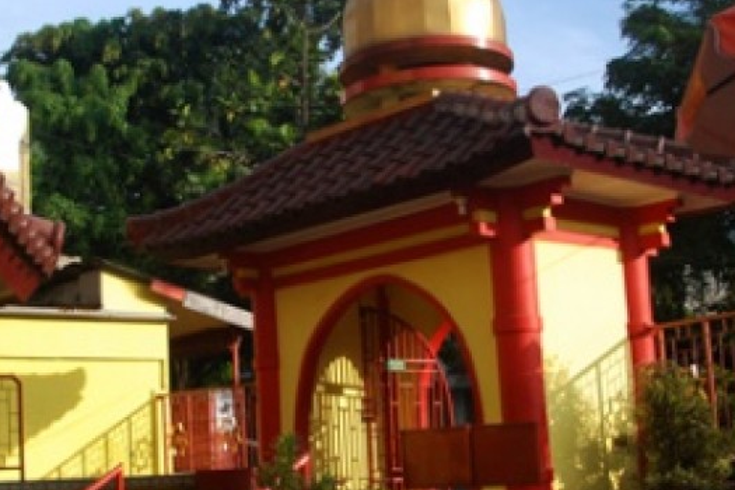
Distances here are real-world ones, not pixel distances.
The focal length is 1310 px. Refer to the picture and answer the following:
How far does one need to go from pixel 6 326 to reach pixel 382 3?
251 inches

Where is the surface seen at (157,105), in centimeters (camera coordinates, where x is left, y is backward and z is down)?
(514, -3184, -341)

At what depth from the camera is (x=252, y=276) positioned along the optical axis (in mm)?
14881

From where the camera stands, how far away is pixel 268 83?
31542 millimetres

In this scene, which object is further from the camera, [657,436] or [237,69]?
[237,69]

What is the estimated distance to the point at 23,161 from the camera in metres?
14.7

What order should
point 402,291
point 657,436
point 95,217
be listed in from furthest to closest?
point 95,217, point 402,291, point 657,436

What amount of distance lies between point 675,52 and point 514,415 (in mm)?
13800

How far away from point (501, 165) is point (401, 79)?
4264 millimetres

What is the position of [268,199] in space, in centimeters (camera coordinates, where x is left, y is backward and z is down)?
(107, -1411, -49)

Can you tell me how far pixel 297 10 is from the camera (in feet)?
111

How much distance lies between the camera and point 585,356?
41.6 feet

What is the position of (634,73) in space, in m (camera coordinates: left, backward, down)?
(-4.88, -24.37, -3.14)

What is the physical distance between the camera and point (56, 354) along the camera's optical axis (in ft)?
56.2

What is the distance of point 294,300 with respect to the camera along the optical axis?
14.6 metres

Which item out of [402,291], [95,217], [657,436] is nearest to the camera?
[657,436]

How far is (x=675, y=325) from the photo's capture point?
12.8 metres

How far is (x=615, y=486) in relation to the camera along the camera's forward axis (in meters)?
12.5

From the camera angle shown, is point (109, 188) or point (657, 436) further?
point (109, 188)

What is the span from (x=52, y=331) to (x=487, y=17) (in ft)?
22.8

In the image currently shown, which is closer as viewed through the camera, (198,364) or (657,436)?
(657,436)

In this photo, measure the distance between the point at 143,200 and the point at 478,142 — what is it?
762 inches

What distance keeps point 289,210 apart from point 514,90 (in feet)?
13.3
